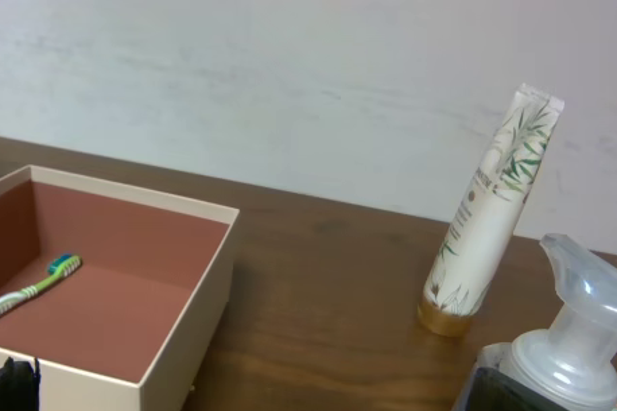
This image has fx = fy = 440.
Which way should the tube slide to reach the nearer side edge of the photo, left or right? Right
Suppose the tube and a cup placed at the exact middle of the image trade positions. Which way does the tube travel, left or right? Left
